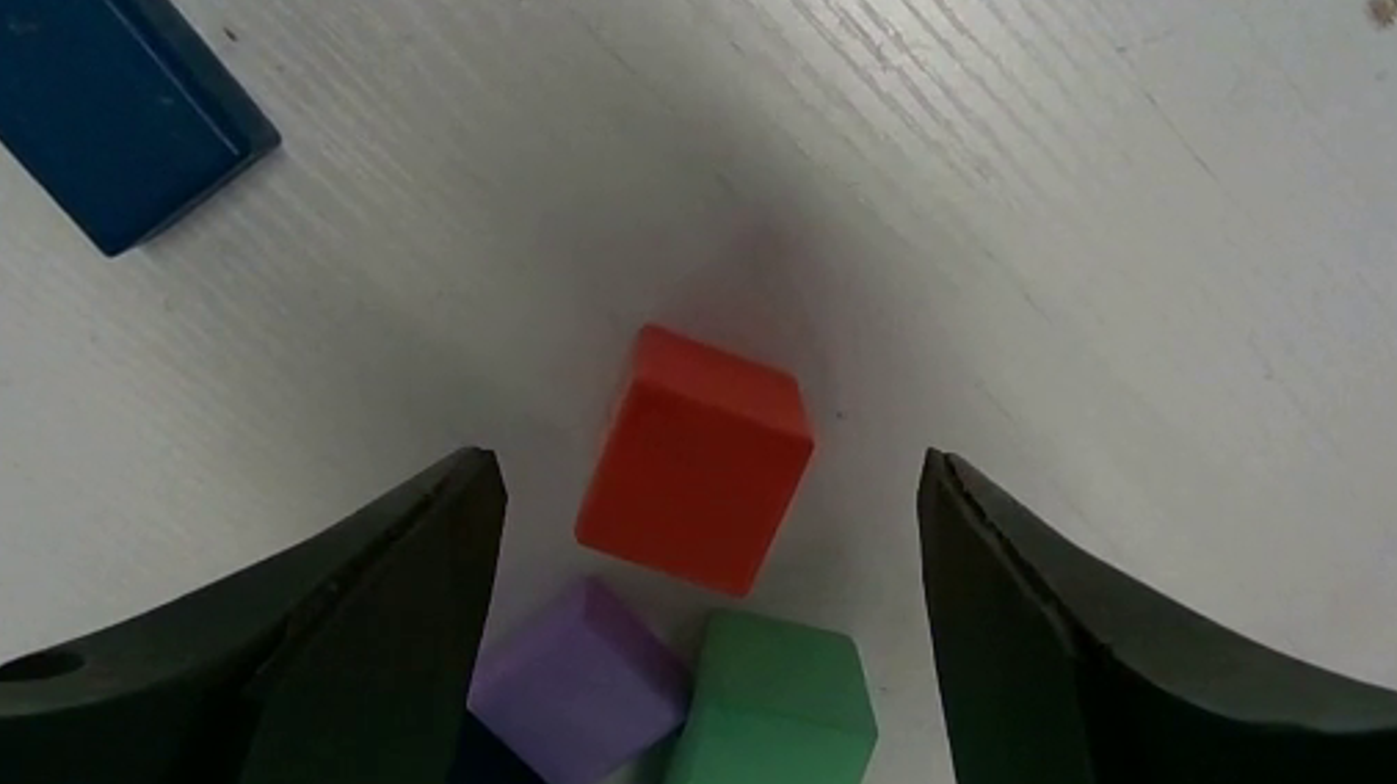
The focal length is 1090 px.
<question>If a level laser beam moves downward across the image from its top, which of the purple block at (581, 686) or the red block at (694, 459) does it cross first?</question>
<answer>the red block</answer>
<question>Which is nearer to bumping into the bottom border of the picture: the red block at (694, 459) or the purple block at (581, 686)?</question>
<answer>the purple block</answer>
